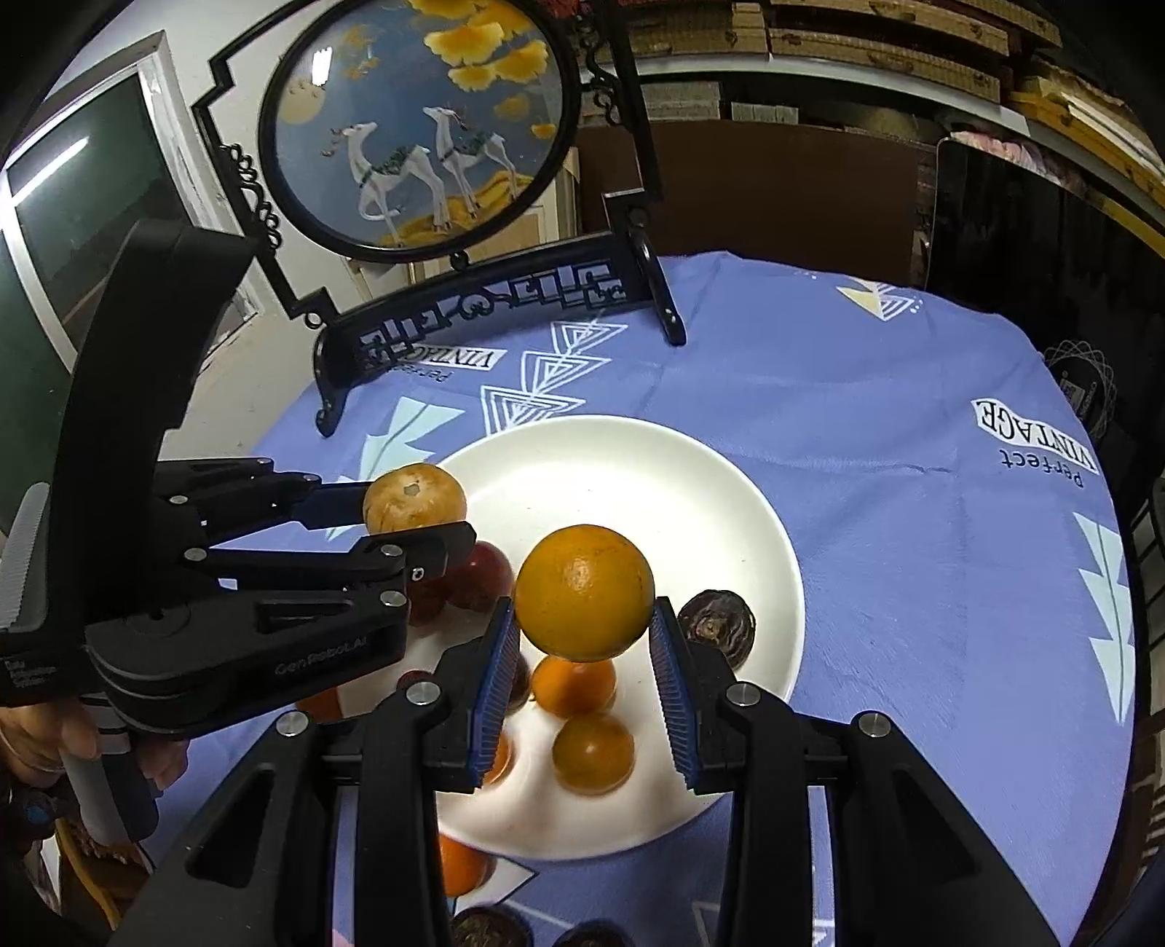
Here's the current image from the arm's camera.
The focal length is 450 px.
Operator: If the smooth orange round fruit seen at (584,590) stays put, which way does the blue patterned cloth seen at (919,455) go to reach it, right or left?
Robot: Left.
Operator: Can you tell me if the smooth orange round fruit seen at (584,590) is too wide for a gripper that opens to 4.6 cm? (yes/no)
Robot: No.
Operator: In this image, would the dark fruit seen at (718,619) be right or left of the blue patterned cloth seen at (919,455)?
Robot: Left.
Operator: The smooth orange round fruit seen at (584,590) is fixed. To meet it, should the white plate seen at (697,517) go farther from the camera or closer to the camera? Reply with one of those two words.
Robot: Closer.
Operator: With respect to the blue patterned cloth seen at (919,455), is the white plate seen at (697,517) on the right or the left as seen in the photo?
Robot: Left.
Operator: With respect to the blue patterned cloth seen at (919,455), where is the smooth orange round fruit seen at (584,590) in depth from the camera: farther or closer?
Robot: Closer.
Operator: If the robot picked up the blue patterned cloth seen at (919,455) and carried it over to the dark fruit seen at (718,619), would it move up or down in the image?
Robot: Down.
